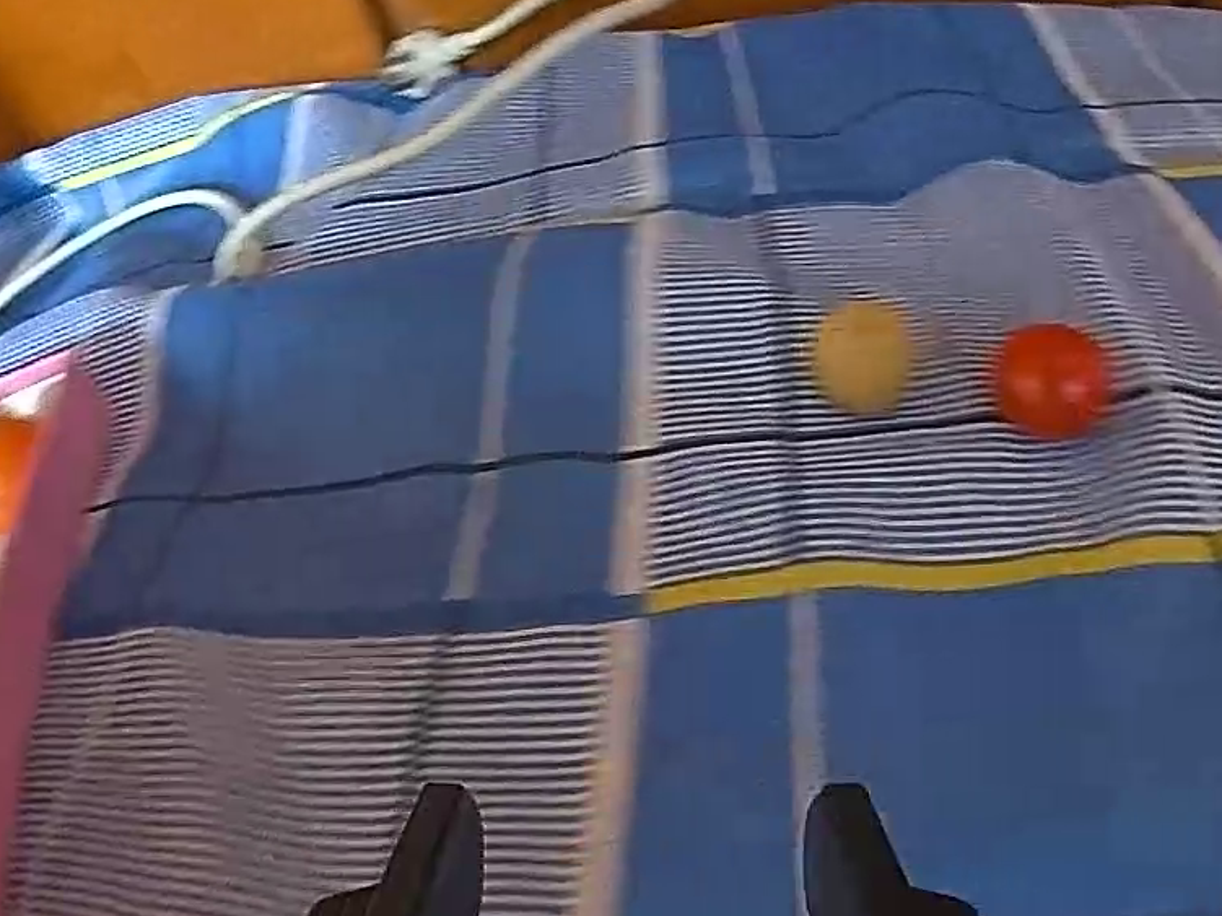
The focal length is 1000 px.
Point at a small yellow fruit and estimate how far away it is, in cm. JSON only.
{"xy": [861, 353], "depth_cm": 23.2}
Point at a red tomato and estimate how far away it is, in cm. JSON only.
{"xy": [1051, 378], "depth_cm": 21.2}
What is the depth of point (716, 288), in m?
0.28
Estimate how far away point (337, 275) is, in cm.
31.1
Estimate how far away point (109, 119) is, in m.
0.45
